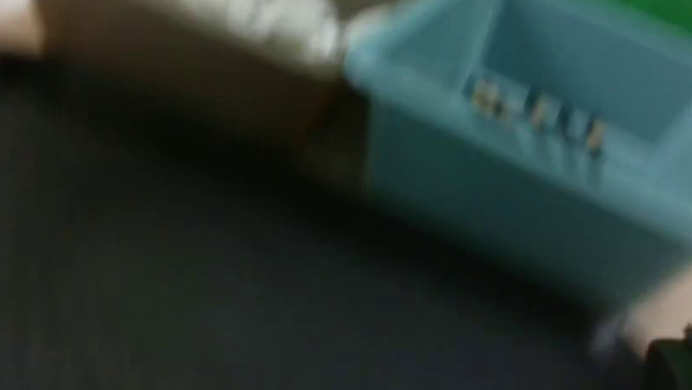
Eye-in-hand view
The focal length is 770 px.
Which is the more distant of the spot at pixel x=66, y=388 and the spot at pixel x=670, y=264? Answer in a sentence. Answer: Between the spot at pixel x=670, y=264 and the spot at pixel x=66, y=388, the one that lies farther from the camera is the spot at pixel x=670, y=264.
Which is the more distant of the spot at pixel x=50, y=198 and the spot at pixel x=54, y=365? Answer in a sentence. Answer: Between the spot at pixel x=54, y=365 and the spot at pixel x=50, y=198, the one that lies farther from the camera is the spot at pixel x=50, y=198.
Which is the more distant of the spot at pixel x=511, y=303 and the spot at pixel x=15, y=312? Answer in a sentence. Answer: Between the spot at pixel x=15, y=312 and the spot at pixel x=511, y=303, the one that lies farther from the camera is the spot at pixel x=511, y=303.
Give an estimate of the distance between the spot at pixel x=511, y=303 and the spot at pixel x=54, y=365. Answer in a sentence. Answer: From the spot at pixel x=511, y=303 to the spot at pixel x=54, y=365 it is 22.8 cm.
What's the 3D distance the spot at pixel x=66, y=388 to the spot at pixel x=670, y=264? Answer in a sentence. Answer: The distance from the spot at pixel x=66, y=388 to the spot at pixel x=670, y=264 is 27.3 cm.
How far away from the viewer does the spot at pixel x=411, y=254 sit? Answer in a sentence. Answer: The z-distance from the camera to the spot at pixel x=411, y=254 is 43.3 cm.
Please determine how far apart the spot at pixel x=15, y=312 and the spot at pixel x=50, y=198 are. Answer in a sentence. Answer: The 3D distance between the spot at pixel x=15, y=312 and the spot at pixel x=50, y=198 comes to 8.1 cm.
